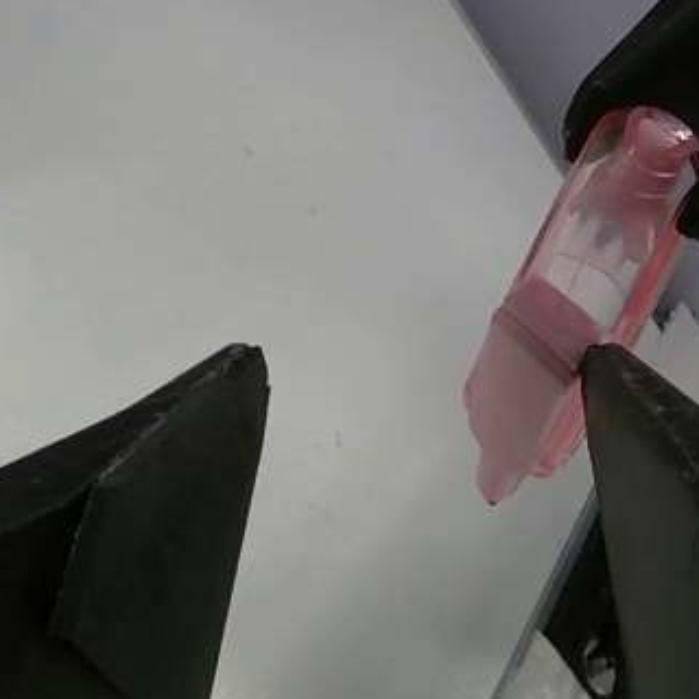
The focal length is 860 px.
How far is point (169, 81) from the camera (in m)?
0.412
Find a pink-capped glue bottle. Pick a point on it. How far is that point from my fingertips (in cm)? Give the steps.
Where the fingertips would meet: pixel (420, 361), depth ≈ 14.9 cm
Pink-capped glue bottle: pixel (606, 250), depth ≈ 14.2 cm
Ahead = object depth - fingertip depth = 14.2 - 14.9 = -0.7 cm
Right of the fingertips ≈ 3.1 cm
Down from the fingertips ≈ -1.9 cm
Straight-line distance = √(ahead² + right² + down²) = √((-0.7)² + 3.1² + (-1.9)²) = 3.7 cm
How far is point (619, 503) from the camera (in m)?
0.114
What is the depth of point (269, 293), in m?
0.404
